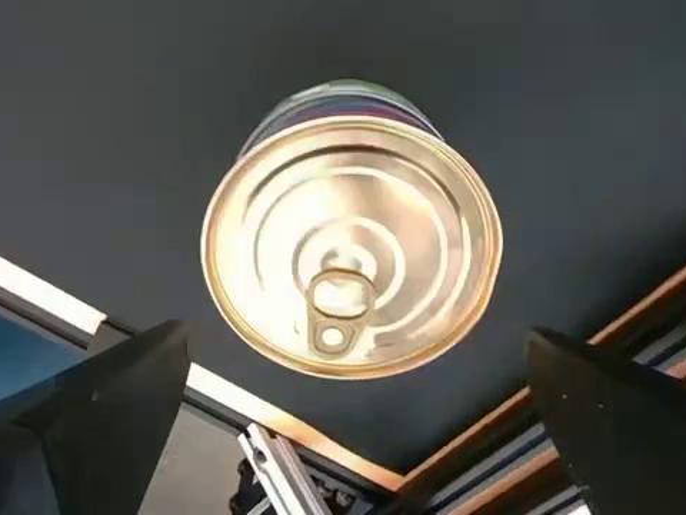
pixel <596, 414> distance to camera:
84 millimeters
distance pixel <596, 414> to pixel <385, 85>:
138 millimeters
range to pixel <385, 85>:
181 millimeters
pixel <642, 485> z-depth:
75 millimeters
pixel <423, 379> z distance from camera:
253 millimeters
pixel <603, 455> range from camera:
83 millimeters
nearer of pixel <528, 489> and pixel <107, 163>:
pixel <107, 163>
